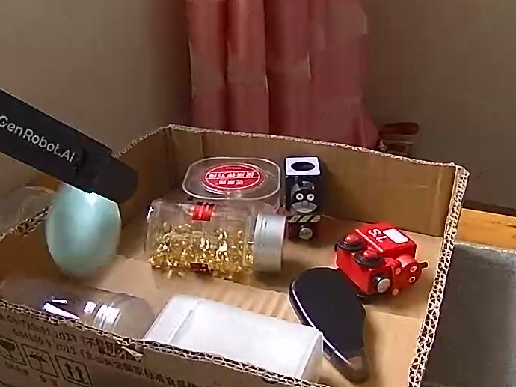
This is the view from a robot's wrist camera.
**Is the red toy train at (377, 254)'s width under 95 mm?**
yes

**Say which is nearer to the lens: the red toy train at (377, 254) or the black cube toy at (302, 174).**
Going with the red toy train.

